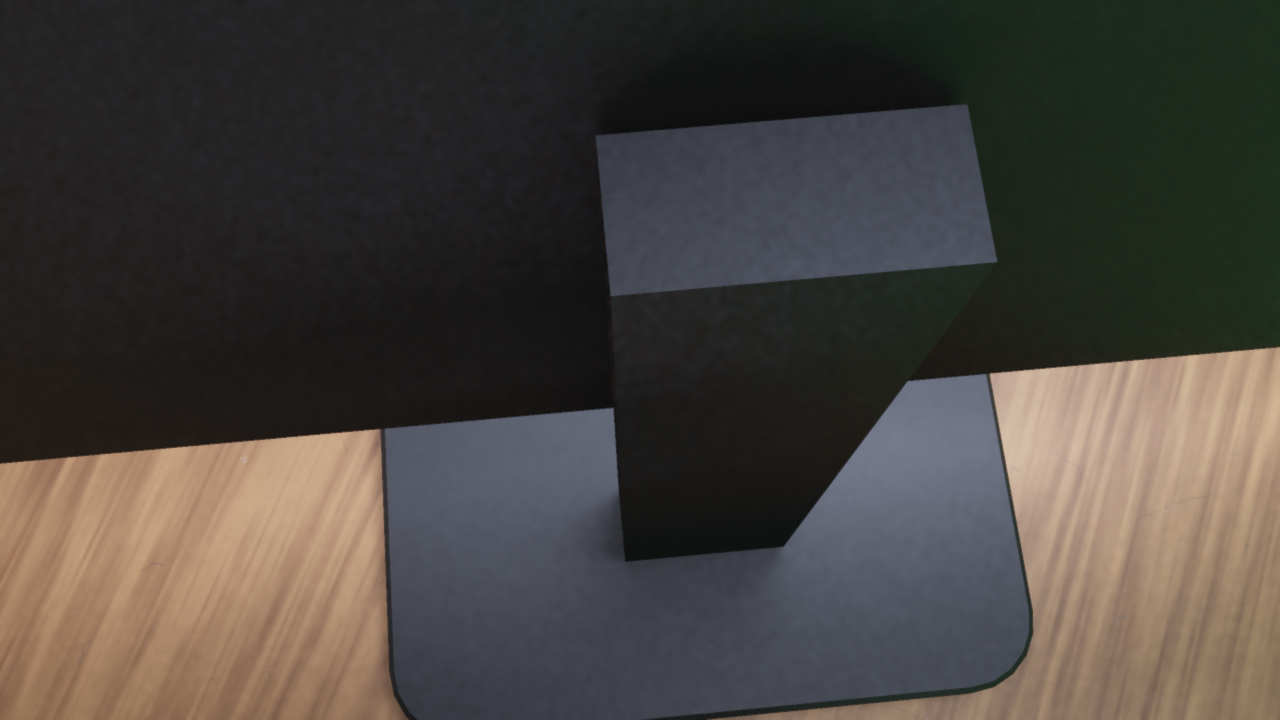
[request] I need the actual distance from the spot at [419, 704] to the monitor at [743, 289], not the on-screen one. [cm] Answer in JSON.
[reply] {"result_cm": 28.6}
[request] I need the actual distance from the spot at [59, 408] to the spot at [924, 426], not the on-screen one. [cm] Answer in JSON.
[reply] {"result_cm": 28.3}
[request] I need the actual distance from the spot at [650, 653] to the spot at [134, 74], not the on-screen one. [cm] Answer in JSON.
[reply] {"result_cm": 30.7}
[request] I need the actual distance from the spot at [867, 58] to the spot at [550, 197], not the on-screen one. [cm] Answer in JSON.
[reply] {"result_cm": 5.9}
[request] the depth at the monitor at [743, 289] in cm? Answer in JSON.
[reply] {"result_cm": 18.1}
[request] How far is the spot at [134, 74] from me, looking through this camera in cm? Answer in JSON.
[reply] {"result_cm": 16.1}
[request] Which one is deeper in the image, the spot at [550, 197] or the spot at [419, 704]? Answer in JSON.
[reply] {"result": "spot at [419, 704]"}
